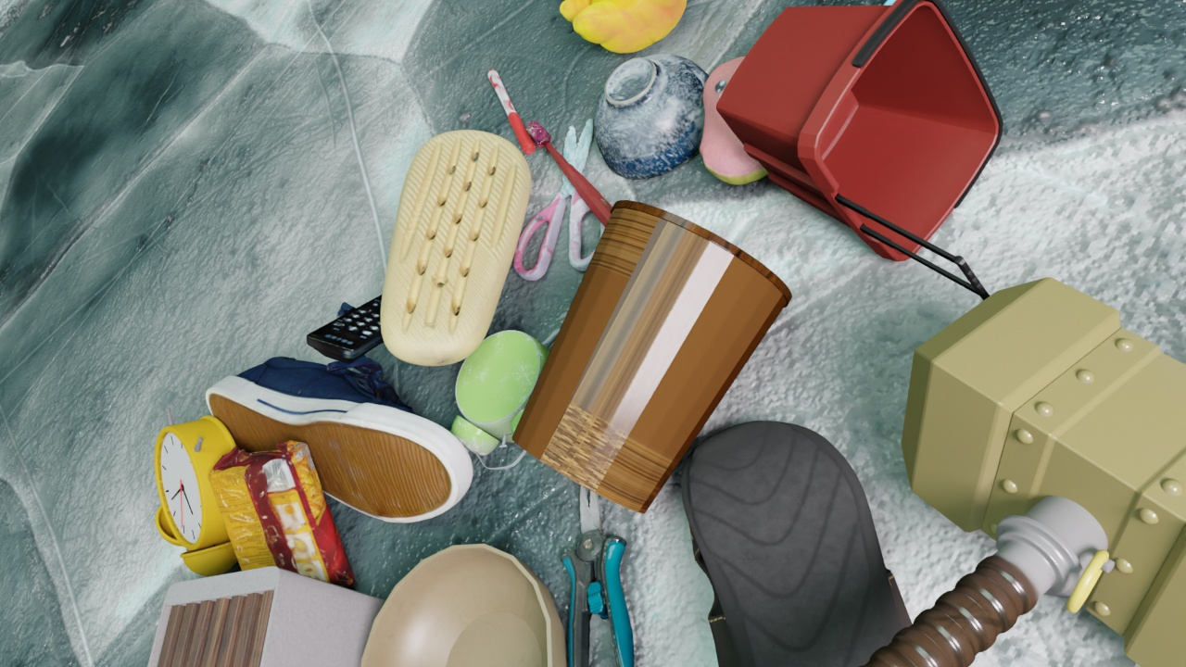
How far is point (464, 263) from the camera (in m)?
0.69
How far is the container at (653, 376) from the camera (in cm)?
55.8
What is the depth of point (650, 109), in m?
0.68
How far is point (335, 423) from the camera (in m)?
0.65
